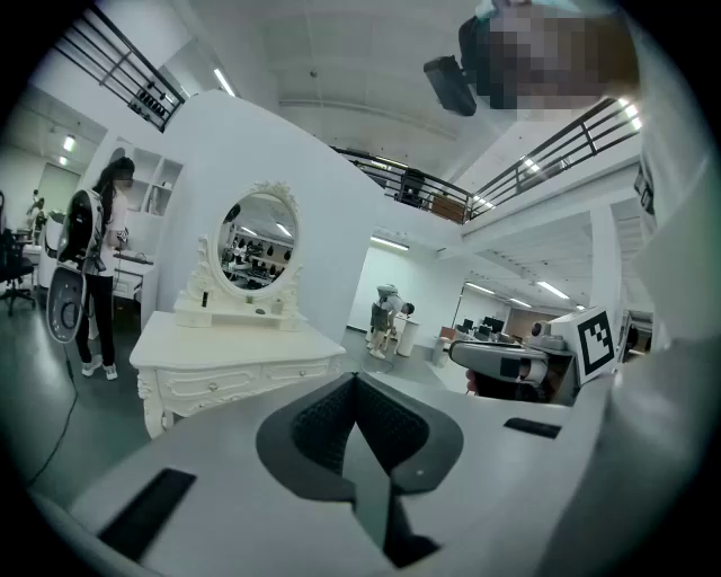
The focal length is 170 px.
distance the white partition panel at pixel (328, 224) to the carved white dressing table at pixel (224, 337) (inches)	39
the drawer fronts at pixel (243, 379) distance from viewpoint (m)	0.56
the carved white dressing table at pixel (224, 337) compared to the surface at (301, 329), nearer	carved white dressing table at pixel (224, 337)
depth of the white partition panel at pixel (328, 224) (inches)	48
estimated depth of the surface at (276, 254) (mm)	989
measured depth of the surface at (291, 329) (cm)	100
